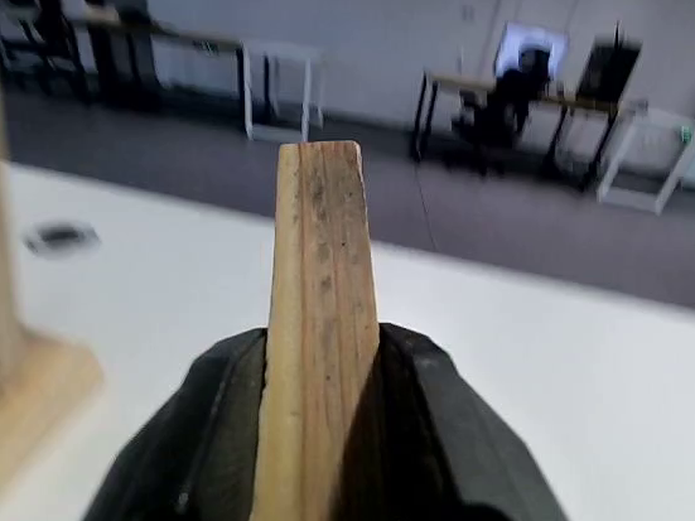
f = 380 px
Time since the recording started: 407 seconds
Which is closer to the camera if you compare the spot at pixel (x=285, y=317) and the spot at pixel (x=87, y=357)?
The spot at pixel (x=285, y=317)
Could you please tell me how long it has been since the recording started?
407 seconds
What is the direct line distance between the spot at pixel (x=285, y=317) and the short stick located at (x=318, y=288), in cm? Round it.
About 1 centimetre
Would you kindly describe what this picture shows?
A piece of wood is held between dark gripper fingers above a white table, with desks and a lit screen blurred in the background of a room.
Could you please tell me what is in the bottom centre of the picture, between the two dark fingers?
It is a piece of light brown wood.
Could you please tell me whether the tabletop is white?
Yes, the tabletop is white.
What distance is the spot at pixel (x=387, y=384) from the camera at, in cm? Round it.
About 8 centimetres
Is the separation between the short stick located at (x=318, y=288) and the camera under 6 centimetres? Answer yes or no.
No
